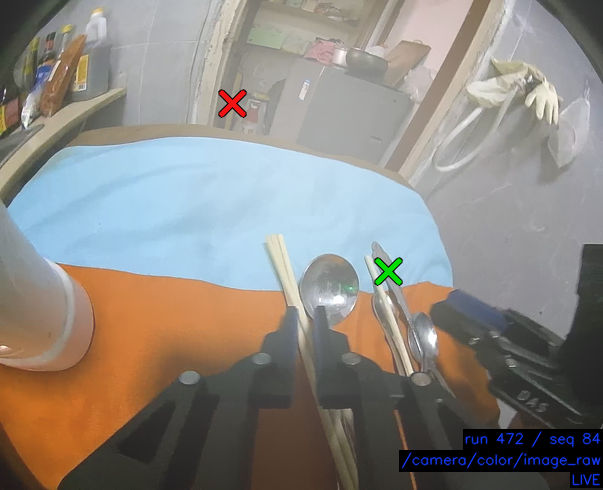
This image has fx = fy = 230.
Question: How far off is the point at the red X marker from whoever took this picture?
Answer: The z-distance from the camera to the point at the red X marker is 49.1 inches.

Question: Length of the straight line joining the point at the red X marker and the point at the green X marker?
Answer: The 3D distance between the point at the red X marker and the point at the green X marker comes to 61.7 inches.

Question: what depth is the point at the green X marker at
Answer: In this image, the depth of the point at the green X marker is roughly 7.4 inches.

